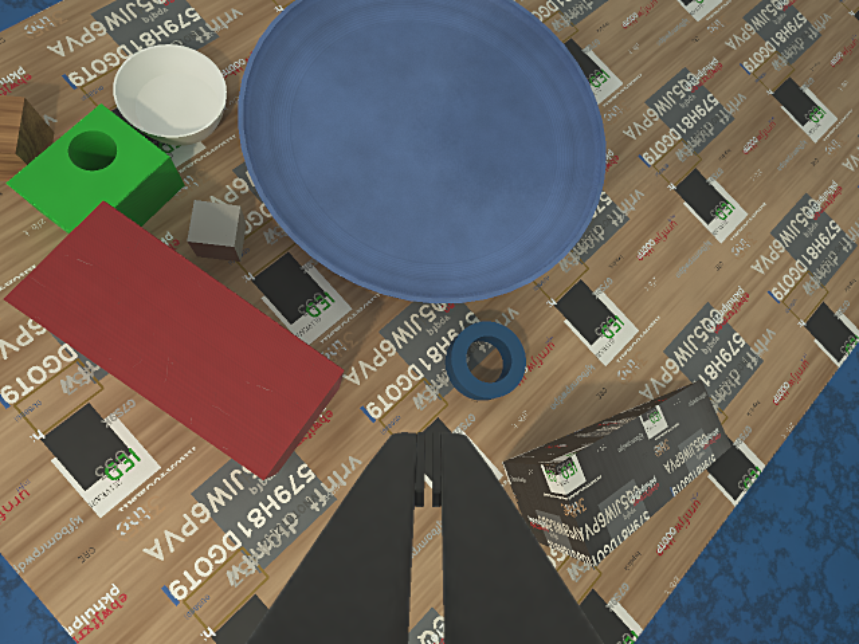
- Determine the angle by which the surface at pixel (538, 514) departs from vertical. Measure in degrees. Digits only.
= 0
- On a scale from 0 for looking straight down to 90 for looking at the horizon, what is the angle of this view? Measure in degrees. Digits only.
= 17
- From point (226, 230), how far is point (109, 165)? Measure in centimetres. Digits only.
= 8
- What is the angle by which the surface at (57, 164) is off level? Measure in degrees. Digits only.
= 0
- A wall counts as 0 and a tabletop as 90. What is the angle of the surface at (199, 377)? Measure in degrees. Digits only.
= 90
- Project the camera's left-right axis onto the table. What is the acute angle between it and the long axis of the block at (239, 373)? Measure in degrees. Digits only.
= 34
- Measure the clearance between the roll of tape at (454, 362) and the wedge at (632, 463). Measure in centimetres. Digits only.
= 4
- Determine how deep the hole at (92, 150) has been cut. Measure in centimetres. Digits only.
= 4
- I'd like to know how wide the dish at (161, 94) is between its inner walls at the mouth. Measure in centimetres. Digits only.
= 7
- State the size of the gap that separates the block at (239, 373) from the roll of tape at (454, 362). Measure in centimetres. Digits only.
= 7
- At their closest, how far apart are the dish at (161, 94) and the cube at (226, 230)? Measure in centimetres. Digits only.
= 5
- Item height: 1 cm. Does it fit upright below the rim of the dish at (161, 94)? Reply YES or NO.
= YES.
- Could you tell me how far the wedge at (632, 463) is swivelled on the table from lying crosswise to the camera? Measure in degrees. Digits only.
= 21
